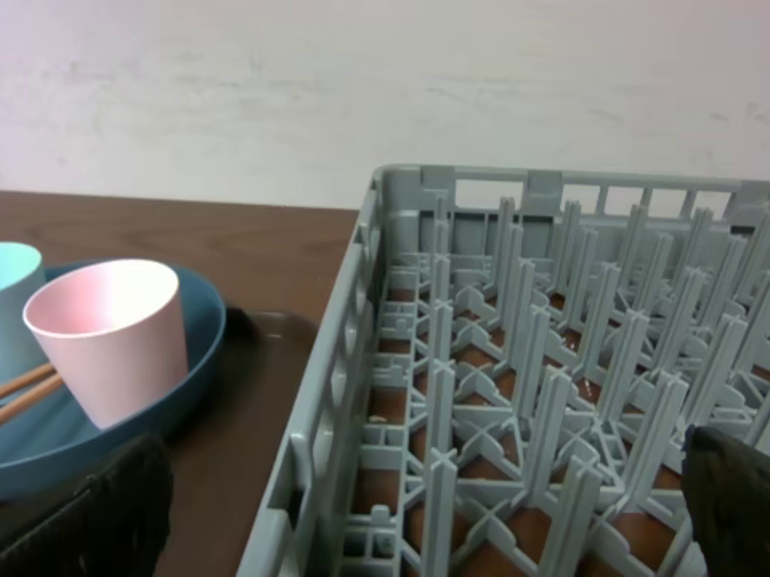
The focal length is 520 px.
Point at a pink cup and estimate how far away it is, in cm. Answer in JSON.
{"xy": [122, 374], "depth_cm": 27.2}
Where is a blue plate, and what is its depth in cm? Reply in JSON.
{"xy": [20, 462], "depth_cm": 23.3}
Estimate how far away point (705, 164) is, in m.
0.550
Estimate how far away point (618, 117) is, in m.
0.534
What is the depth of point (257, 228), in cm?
56.6
